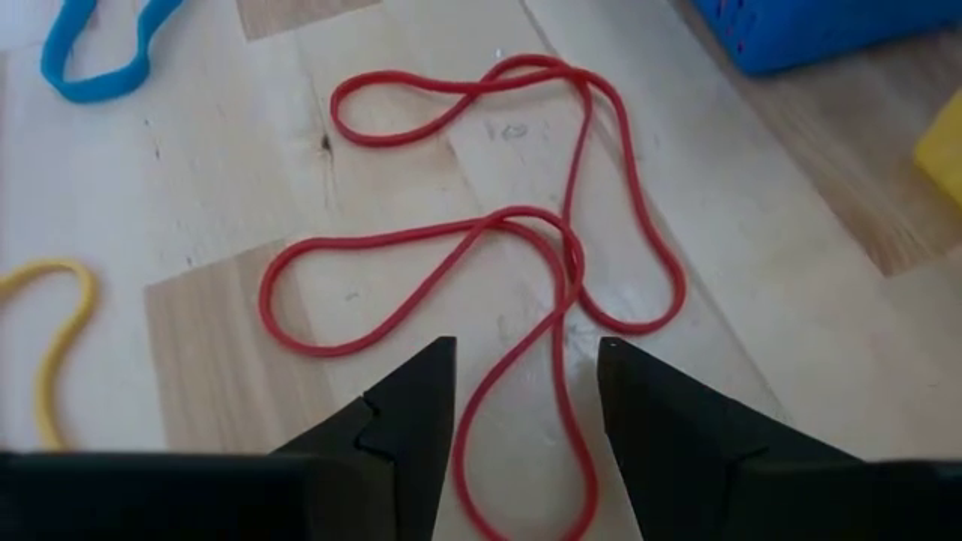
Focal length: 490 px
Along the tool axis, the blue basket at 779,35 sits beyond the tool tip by 5 centimetres.
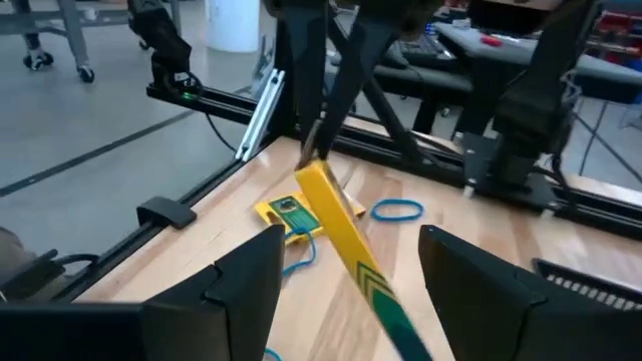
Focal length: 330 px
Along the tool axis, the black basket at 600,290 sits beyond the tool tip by 13 centimetres.
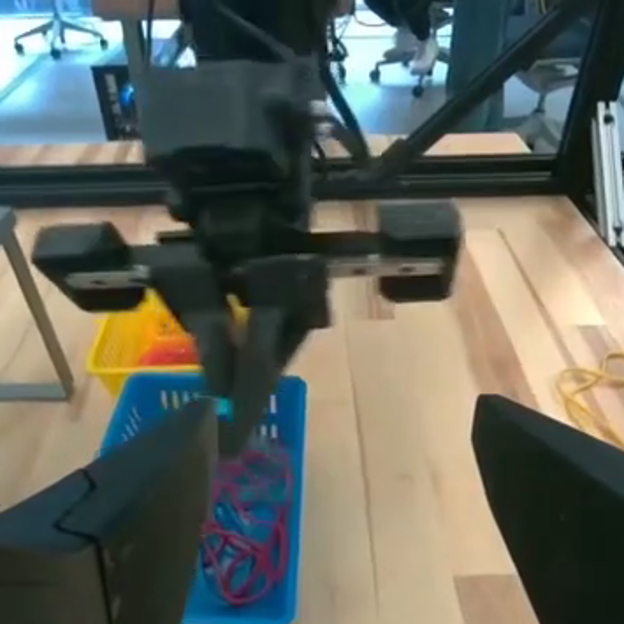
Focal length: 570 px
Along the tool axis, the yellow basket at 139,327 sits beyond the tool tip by 33 centimetres.
